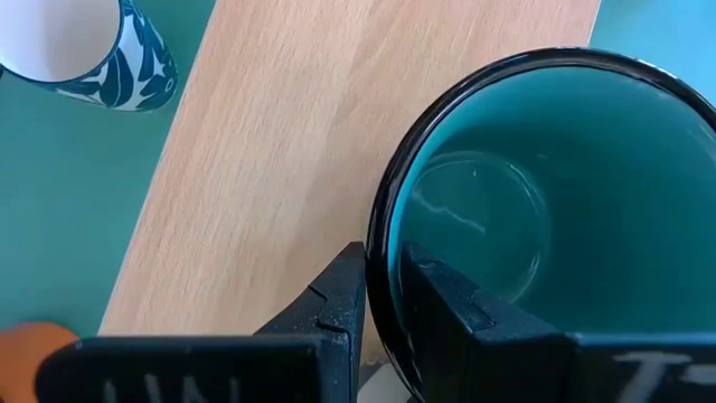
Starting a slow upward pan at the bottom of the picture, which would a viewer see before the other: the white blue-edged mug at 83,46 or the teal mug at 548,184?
The teal mug.
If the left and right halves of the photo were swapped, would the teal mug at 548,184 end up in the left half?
Yes.
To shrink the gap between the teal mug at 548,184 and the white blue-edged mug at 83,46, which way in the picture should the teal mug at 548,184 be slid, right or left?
Left.
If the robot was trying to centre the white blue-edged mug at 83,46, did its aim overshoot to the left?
No.
